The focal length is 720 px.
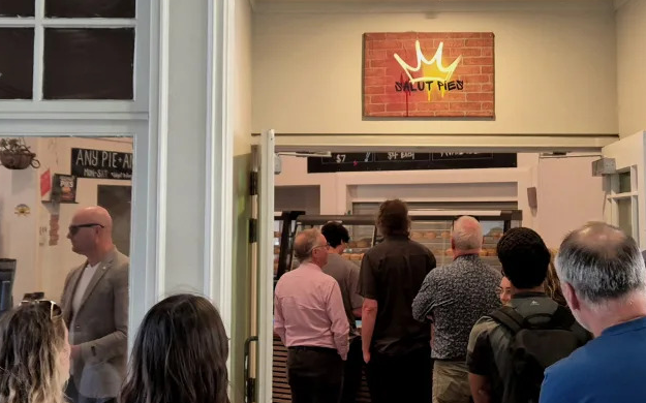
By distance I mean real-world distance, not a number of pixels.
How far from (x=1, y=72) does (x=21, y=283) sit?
73cm

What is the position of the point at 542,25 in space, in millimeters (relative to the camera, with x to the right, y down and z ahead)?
(989, -793, 3289)

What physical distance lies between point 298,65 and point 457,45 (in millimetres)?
729

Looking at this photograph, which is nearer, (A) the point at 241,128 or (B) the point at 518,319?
(B) the point at 518,319

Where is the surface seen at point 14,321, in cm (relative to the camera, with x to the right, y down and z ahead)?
(-76, 30, 176)

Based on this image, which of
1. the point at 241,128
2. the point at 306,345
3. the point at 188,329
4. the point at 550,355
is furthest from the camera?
the point at 306,345

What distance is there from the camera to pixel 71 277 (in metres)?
2.43

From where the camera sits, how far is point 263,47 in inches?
131

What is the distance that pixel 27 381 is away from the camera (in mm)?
1704

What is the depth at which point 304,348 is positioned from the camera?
172 inches

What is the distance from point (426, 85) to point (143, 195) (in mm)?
1459

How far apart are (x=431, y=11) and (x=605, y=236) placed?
6.62 feet

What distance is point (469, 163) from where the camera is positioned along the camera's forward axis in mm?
7195

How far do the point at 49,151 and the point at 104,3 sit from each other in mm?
553

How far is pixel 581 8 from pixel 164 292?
2261 millimetres

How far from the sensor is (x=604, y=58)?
129 inches

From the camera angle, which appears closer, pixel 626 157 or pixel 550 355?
pixel 550 355

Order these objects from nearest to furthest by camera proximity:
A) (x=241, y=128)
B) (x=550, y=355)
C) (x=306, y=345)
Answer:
(x=550, y=355)
(x=241, y=128)
(x=306, y=345)

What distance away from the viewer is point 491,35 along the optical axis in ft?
10.8

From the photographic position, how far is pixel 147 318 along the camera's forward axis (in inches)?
56.9

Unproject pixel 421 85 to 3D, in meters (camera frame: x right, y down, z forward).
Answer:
(0.44, -0.52, 3.28)

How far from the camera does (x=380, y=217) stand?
14.6ft

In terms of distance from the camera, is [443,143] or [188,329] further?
[443,143]
